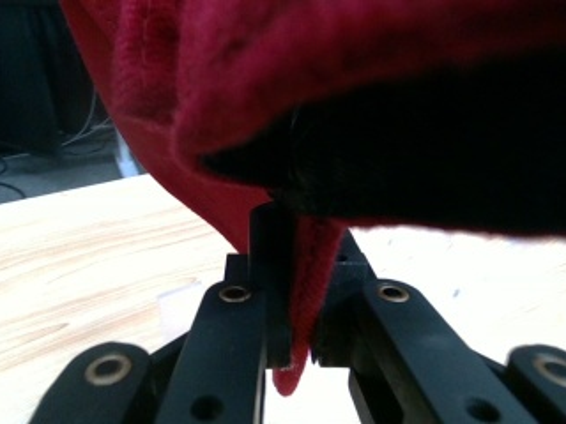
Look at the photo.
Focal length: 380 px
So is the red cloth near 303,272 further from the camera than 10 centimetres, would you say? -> nope
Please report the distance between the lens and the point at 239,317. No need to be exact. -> Looks like 7 centimetres.
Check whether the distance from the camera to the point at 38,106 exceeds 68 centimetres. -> yep
